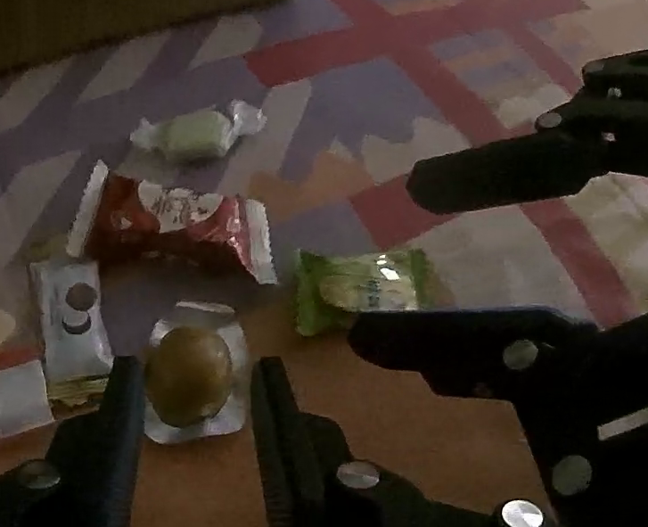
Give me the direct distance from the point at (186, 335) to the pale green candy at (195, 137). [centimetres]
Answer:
7.9cm
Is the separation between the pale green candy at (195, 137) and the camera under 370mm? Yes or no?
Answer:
Yes
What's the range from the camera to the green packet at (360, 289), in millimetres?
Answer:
170mm
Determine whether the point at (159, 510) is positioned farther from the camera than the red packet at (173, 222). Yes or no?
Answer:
No
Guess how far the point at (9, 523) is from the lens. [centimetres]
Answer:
6.0cm
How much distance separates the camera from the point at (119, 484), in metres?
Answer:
0.076m
